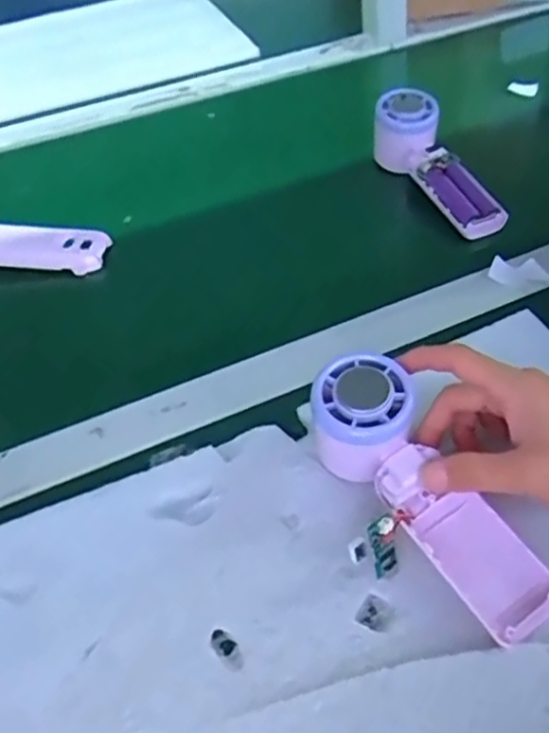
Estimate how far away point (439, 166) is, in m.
0.566
